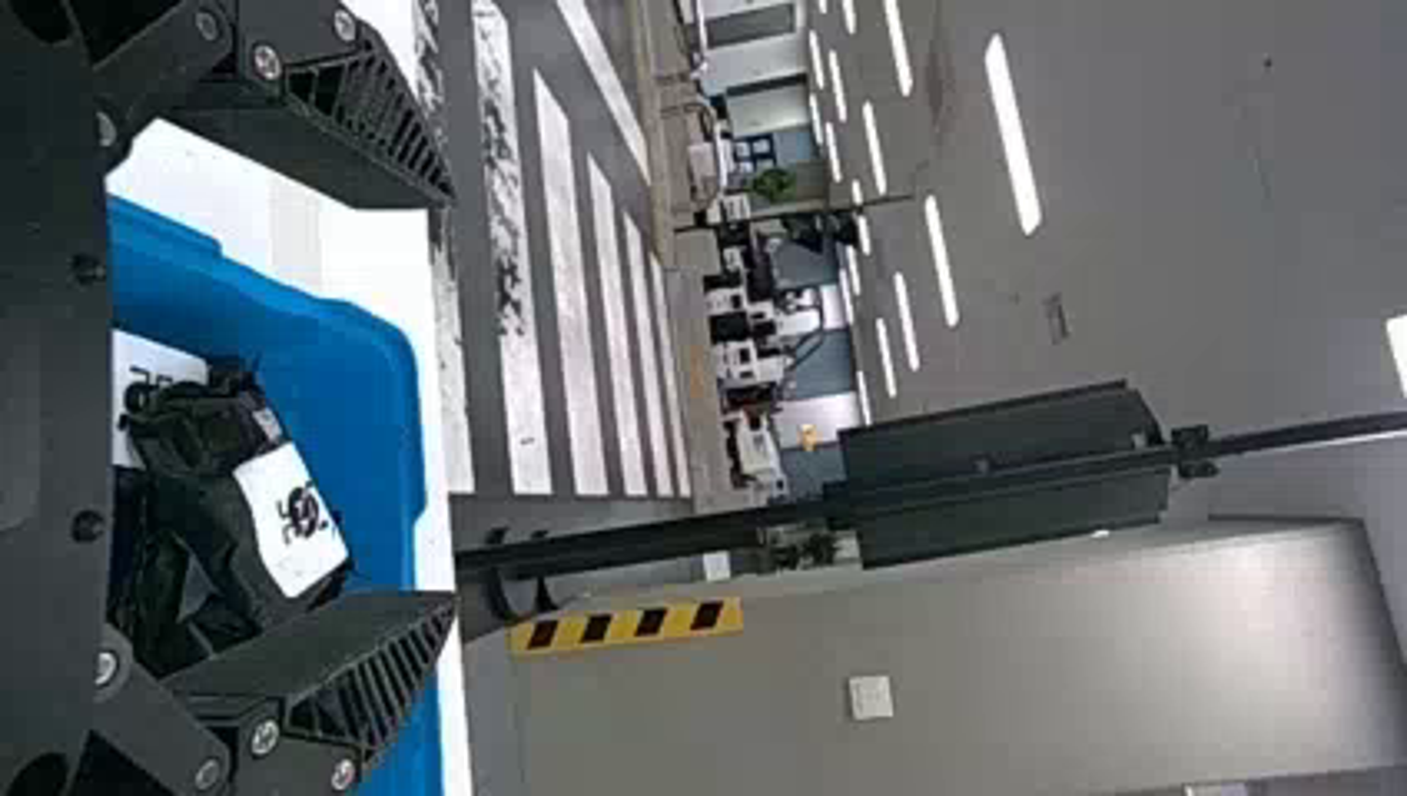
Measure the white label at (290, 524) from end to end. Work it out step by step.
Actual size ≈ 6.6 cm
Edge pixels: (257, 457), (318, 579)
Size in pixels = √((318 - 257)² + (579 - 457)²) = 136 px
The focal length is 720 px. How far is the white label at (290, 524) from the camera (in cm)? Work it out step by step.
Depth = focal length × actual size / size in pixels = 720 × 6.6 / 136 = 34.9 cm
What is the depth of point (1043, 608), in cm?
222.8
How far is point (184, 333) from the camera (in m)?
0.37
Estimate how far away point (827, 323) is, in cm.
774.1
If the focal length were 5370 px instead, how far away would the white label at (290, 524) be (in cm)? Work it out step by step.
Depth = focal length × actual size / size in pixels = 5370 × 6.6 / 136 = 260.6 cm
